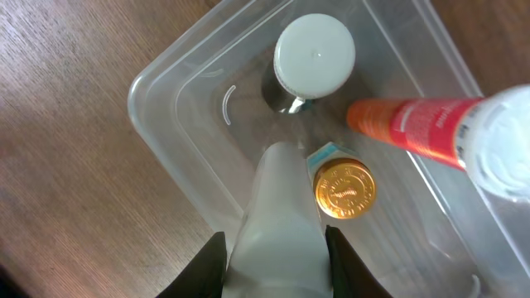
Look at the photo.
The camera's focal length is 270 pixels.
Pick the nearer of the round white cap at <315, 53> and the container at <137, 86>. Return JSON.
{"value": "round white cap"}

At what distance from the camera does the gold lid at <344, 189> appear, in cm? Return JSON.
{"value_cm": 17.0}

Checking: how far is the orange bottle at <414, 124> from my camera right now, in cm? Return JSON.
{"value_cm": 11.8}

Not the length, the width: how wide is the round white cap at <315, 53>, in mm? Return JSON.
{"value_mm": 30}

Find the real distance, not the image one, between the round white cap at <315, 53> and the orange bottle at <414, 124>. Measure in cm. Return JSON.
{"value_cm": 5.7}

